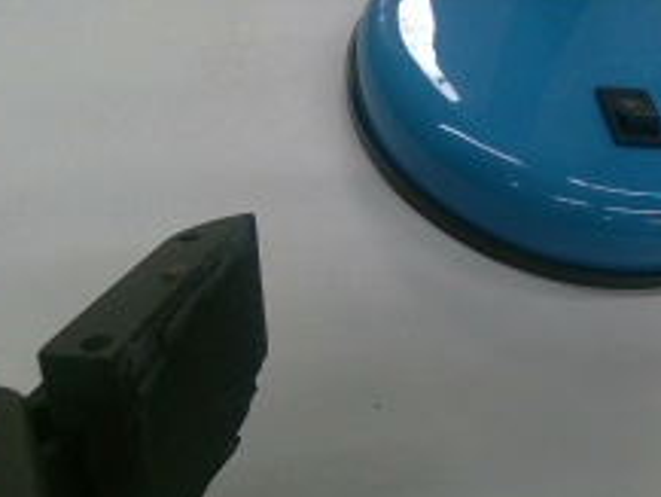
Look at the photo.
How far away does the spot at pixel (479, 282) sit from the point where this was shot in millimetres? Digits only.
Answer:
161
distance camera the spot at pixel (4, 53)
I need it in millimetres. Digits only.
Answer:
204
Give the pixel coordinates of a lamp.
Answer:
(580, 123)
